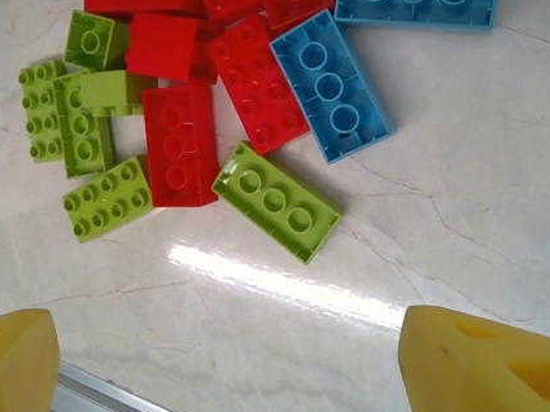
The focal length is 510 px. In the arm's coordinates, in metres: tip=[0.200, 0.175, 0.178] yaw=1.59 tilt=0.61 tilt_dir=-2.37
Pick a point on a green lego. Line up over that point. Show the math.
Green lego: at (276, 200)
Where the gripper would land: (378, 204)
Gap right in the picture ≈ -0.049 m
Gap up in the picture ≈ 0.001 m
Picture right, in the arm's axes = (cos(yaw), sin(yaw)) = (cos(1.59), sin(1.59)) = (-0.019, 1.000)
Picture up, in the arm's axes = (-sin(yaw), cos(yaw)) = (-1.000, -0.019)
Move = gap right × picture right + gap up × picture up = -0.049 × (-0.019, 1.000) + 0.001 × (-1.000, -0.019) = (0.000, -0.049) m
Goal = tip + move = (0.200, 0.175) + (0.000, -0.049) = (0.200, 0.126) m
Distance to move = √(0.000² + (-0.049)²) = 0.049 m
Lined up to begin with (within 0.02 m)? 0.049 ≥ 0.02, so no
